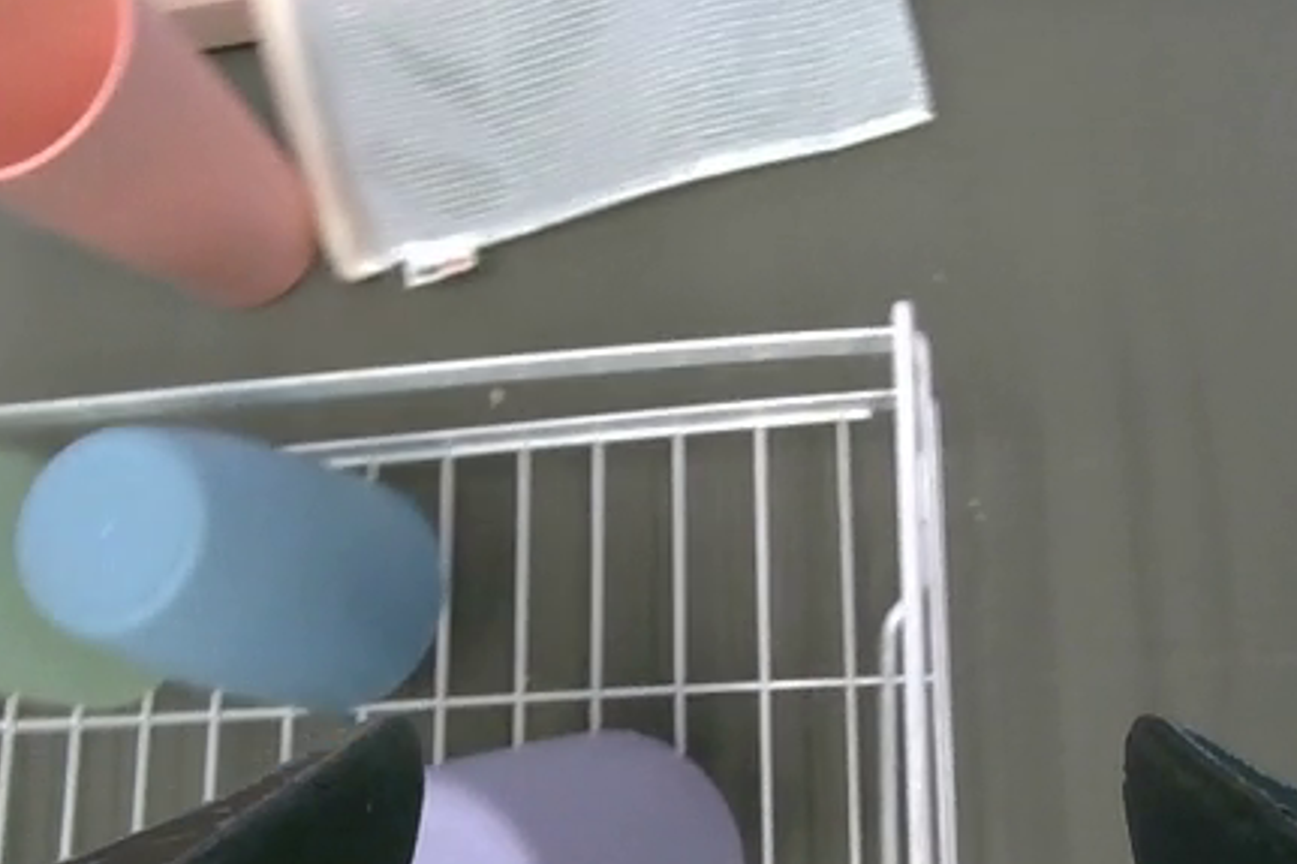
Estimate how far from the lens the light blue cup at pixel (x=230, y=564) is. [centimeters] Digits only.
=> 29.0
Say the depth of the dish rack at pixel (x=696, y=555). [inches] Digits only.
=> 16.4
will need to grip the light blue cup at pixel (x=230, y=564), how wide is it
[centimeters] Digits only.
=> 6.5
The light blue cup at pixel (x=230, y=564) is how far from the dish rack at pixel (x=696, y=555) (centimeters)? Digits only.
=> 16.4
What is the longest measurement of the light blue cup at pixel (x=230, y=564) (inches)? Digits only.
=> 4.6
